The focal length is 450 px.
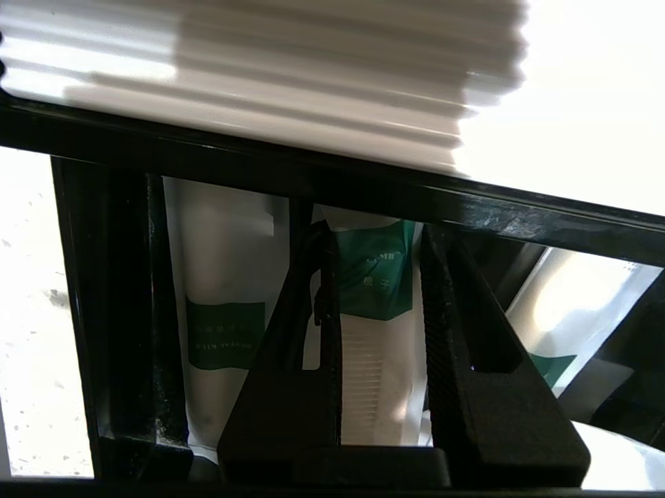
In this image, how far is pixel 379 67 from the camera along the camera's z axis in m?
0.07

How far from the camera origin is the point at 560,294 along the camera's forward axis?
13.4 cm

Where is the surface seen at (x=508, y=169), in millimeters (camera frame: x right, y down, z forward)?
(31, -14, 79)

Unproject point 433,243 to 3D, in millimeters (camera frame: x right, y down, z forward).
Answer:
(26, -2, 116)

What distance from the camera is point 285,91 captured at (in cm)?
7.7

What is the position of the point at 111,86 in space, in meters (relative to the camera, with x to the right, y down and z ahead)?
(-0.038, -0.028, 0.078)

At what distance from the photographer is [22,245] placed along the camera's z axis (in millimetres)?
168

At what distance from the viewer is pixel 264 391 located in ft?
0.27

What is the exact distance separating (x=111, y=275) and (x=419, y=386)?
9.7cm

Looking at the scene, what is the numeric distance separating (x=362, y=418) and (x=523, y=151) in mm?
98

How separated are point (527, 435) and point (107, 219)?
0.11m

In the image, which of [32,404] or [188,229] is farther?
[32,404]

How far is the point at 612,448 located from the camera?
0.463 feet

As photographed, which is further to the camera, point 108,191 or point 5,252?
point 5,252

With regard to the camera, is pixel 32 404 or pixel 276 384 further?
pixel 32 404

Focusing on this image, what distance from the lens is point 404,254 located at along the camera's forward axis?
0.12m

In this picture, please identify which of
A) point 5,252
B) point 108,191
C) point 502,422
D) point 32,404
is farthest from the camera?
point 32,404

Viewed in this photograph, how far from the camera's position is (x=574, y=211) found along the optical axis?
0.258 feet

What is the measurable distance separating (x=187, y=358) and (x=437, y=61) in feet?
0.42

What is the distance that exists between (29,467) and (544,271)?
9.52 inches

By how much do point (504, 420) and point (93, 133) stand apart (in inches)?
3.36

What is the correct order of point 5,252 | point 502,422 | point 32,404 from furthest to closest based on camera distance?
point 32,404 > point 5,252 > point 502,422

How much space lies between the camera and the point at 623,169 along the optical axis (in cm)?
7.8
